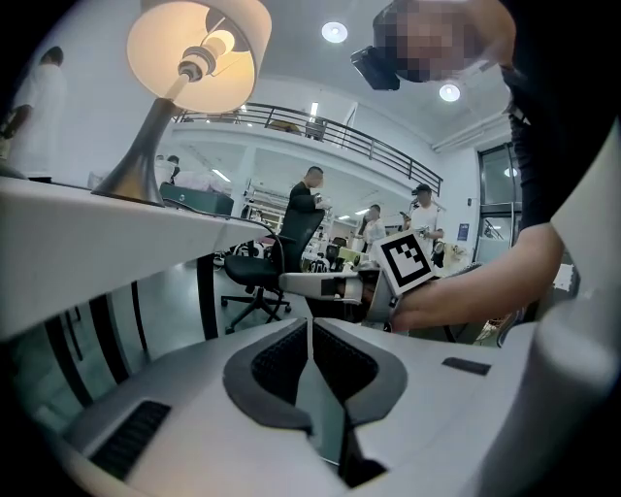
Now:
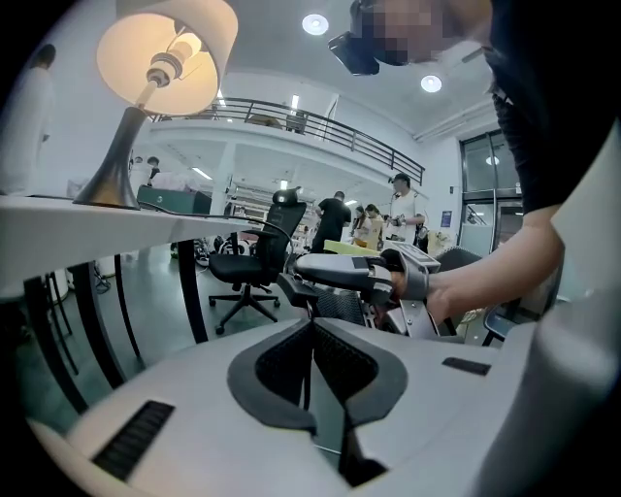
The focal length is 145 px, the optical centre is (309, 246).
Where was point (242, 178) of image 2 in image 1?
[260, 182]
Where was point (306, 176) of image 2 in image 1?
[323, 183]
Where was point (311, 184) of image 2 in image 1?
[329, 191]
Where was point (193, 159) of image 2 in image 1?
[213, 161]
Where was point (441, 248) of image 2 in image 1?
[456, 261]
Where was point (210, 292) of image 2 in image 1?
[222, 292]
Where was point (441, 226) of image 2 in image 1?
[458, 239]
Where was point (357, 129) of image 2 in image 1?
[375, 138]
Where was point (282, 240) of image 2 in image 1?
[299, 245]
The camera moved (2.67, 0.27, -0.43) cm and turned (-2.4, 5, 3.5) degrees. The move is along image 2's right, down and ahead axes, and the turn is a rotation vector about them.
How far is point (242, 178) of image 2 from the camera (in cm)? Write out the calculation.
Same point in image 1: (260, 182)
Lens distortion: too large to triangulate
Depth ≈ 267.7 cm
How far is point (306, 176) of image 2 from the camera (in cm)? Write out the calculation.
Same point in image 1: (323, 183)
Lens distortion: small
With the camera's turn undone = (323, 183) rotated by (2.4, -5, -3.5) degrees = (306, 176)
Parallax in x = 306 - 306 = 0 px, too small to triangulate
Depth ≈ 396.2 cm
